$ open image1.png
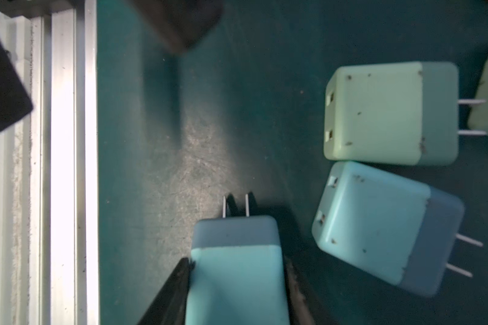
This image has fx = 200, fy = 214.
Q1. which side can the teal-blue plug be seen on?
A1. right

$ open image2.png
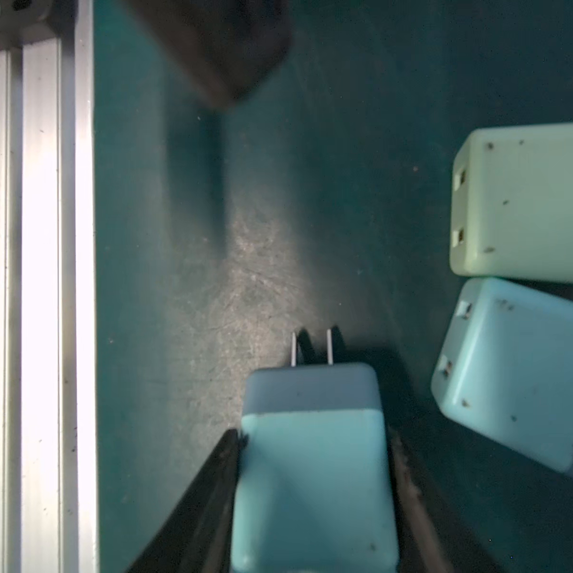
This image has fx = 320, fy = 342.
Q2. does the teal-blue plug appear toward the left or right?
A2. right

